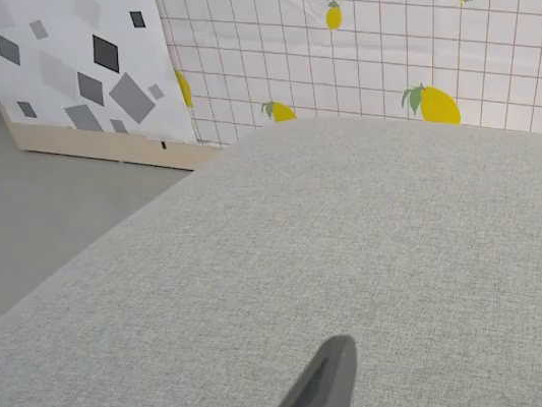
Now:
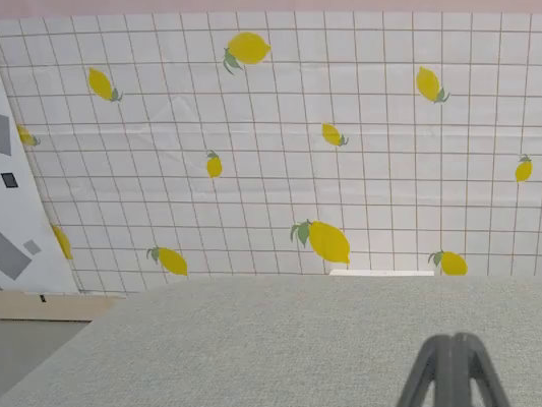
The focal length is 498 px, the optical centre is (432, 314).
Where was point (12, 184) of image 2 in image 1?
[140, 24]
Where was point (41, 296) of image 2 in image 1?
[162, 142]
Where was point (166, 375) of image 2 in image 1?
[311, 188]
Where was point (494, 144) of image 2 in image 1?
out of view
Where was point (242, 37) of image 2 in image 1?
out of view
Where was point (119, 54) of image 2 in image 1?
out of view
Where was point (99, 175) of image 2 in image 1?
[221, 20]
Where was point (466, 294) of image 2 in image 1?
out of view
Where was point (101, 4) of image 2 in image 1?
out of view
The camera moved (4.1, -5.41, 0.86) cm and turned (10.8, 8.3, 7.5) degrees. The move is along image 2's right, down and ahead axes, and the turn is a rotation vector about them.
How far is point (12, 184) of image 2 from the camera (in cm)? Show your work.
In image 1: (140, 24)
Lens distortion: too large to triangulate
Estimated depth: about 98.1 cm
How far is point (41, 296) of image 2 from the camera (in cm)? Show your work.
In image 1: (162, 142)
Lens distortion: too large to triangulate
Estimated depth: about 111.4 cm
